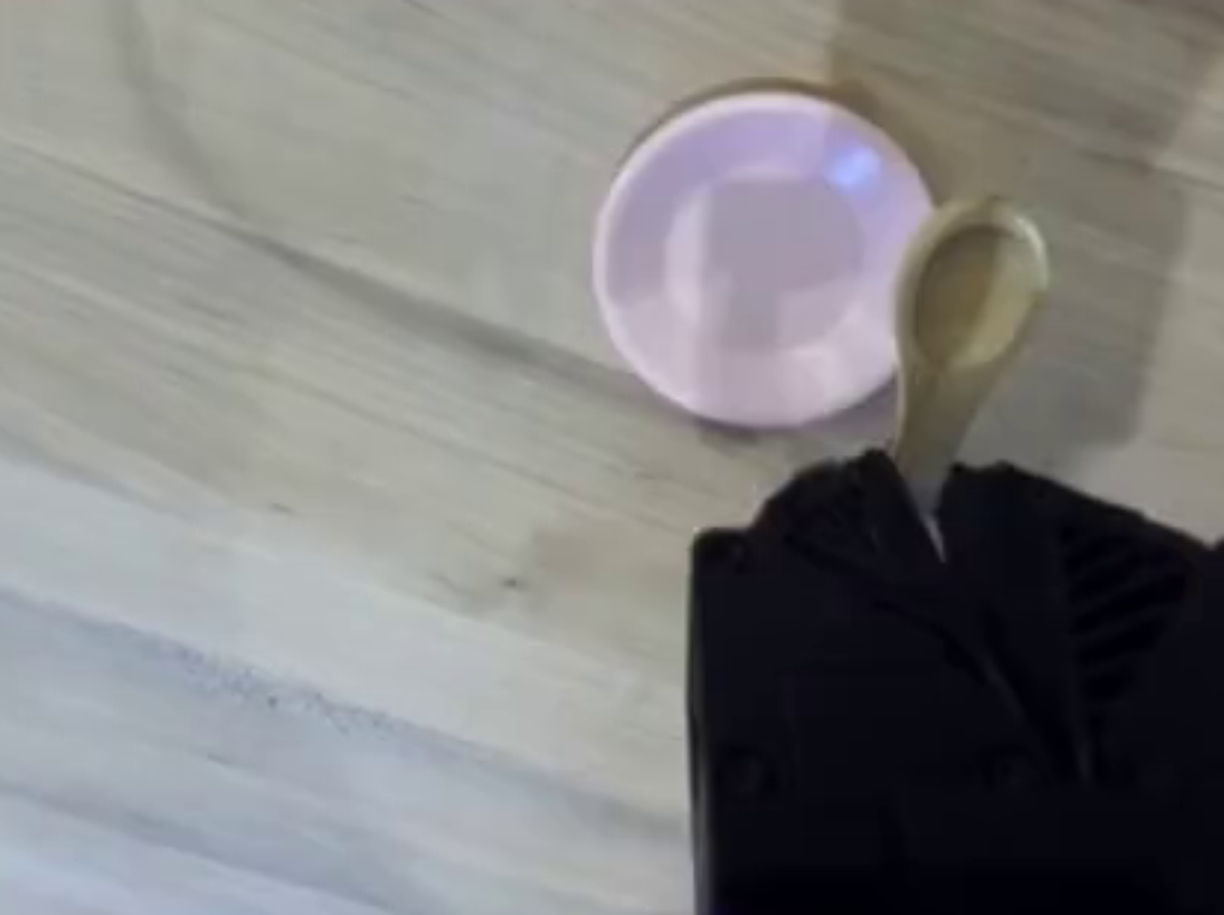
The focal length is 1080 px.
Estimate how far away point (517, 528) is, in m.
0.30
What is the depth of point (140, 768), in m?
0.35
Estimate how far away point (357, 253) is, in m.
0.27
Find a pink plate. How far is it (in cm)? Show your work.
Pixel: (772, 199)
Opposite edges: (717, 420), (794, 94)
Span in pixels = √((794 - 717)² + (420 - 94)²) = 335 px
True span ≈ 7.9 cm
Distance = focal length · true span / span in pixels = 1080 · 7.9 / 335 = 25.5 cm
